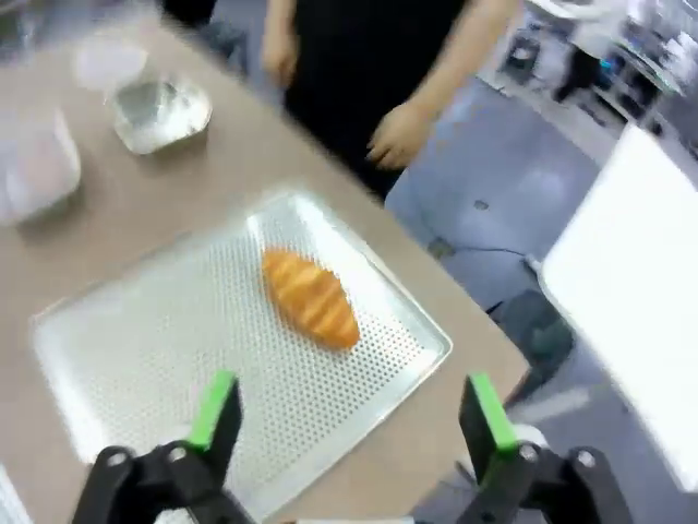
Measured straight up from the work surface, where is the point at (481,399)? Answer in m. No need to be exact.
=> Approximately 0.31 m
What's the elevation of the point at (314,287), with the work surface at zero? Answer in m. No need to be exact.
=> Approximately 0.05 m
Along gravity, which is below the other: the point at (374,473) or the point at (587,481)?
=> The point at (374,473)
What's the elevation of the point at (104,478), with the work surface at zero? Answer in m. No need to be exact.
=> Approximately 0.31 m
